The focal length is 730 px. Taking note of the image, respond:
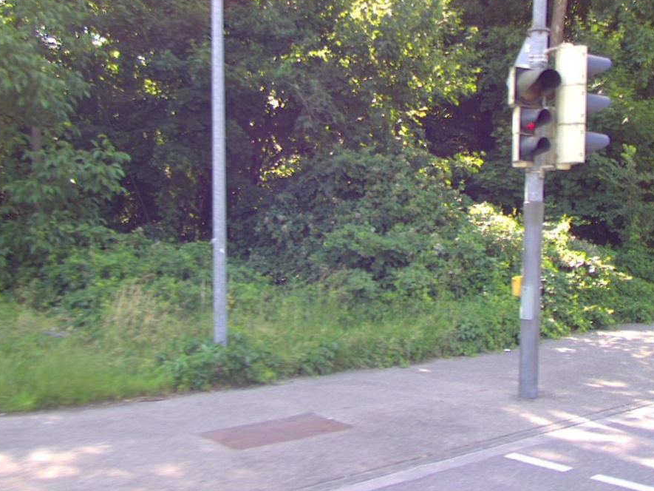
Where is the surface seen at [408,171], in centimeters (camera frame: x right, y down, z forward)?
(174, -153, 1586)

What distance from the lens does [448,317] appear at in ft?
35.8

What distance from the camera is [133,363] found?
8078 mm

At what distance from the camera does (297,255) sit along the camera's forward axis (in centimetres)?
1452

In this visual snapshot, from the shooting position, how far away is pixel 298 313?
1028cm

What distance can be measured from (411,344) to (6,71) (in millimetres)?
7434

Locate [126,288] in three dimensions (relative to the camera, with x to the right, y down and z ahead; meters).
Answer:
(-2.88, 0.60, 10.45)

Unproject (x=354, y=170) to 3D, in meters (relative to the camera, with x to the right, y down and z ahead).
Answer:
(0.54, -1.46, 14.86)

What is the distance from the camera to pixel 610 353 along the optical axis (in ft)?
33.4

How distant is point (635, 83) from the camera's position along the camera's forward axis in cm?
1792

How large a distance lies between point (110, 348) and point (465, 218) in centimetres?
760

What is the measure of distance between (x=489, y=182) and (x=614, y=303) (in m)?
4.80

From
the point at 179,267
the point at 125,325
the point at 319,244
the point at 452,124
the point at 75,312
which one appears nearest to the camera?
the point at 125,325

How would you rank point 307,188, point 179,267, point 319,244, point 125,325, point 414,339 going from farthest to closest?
point 307,188
point 319,244
point 179,267
point 414,339
point 125,325

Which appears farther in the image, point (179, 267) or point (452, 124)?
point (452, 124)

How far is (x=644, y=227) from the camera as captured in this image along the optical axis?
1599cm

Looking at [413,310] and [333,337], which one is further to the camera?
[413,310]

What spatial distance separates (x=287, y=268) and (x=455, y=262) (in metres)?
3.70

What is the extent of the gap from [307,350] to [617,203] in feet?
37.5

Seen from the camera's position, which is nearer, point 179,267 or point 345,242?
point 179,267

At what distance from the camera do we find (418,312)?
36.2ft

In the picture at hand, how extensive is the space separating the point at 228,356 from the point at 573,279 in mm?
7112

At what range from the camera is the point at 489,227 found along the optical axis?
43.8ft
